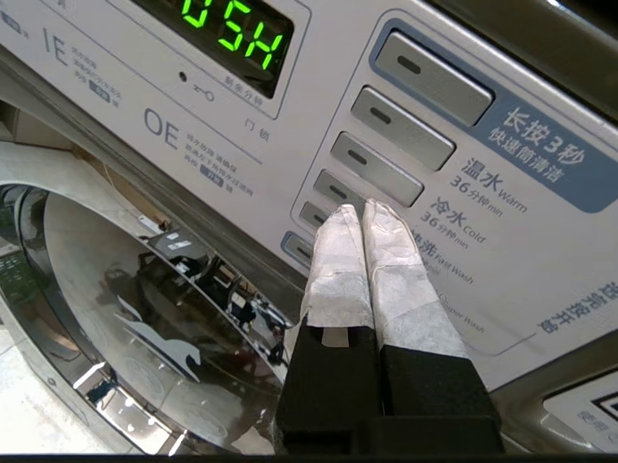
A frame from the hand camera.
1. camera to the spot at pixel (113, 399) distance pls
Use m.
0.576
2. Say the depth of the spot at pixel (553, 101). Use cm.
9.5
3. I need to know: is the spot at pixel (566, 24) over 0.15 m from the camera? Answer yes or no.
no
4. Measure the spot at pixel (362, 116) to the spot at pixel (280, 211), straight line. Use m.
0.054
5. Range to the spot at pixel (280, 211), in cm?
16.0
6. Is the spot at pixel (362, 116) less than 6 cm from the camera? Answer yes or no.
no
